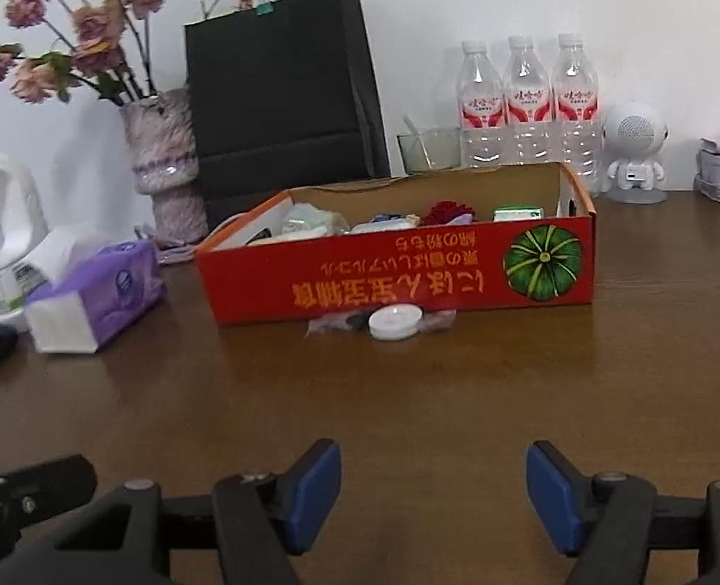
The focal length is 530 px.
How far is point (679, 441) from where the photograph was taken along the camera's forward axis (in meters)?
0.226

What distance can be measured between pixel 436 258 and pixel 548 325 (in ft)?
0.316

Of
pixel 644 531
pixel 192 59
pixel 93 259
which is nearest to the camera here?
pixel 644 531

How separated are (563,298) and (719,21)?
53.2cm

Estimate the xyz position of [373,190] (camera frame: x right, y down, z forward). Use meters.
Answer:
(0.014, -0.119, 0.619)

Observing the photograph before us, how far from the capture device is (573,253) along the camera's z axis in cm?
36.5

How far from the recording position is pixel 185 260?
711 millimetres

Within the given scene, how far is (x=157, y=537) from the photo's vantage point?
2.92 inches

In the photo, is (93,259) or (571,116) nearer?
(93,259)

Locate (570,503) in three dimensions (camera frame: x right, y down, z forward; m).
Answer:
(0.037, 0.038, 0.086)

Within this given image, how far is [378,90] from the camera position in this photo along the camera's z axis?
29.10 inches

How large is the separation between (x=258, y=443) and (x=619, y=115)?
57.8 centimetres

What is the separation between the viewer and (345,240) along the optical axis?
0.406 metres

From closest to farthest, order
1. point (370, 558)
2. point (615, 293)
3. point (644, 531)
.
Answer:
point (644, 531) → point (370, 558) → point (615, 293)

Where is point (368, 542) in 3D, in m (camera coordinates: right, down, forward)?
(0.001, 0.109, 0.217)

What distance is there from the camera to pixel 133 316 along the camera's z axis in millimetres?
527

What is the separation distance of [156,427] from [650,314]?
0.360 meters

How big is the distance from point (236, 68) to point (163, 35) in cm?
25.0

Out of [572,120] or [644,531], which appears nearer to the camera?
[644,531]

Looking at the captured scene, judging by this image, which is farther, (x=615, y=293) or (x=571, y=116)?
(x=571, y=116)

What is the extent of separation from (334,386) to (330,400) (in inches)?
0.59

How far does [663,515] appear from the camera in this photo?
0.253ft

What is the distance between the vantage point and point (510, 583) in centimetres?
18.0
